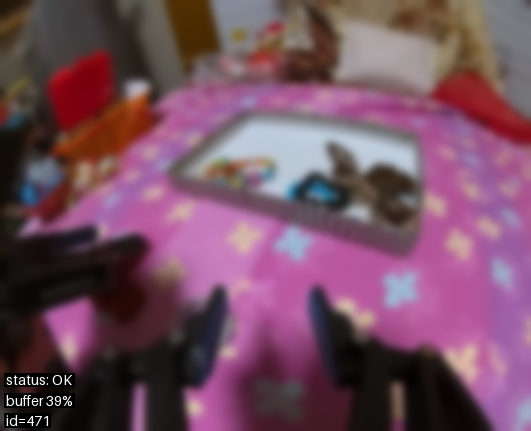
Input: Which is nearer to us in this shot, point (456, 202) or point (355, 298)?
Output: point (355, 298)
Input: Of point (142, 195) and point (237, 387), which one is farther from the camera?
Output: point (142, 195)
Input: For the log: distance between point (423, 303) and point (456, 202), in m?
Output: 0.170
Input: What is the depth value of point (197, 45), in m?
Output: 1.117
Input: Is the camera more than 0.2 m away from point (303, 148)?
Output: yes
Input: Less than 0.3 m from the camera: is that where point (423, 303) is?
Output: yes
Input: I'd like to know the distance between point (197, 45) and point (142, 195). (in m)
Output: 1.296
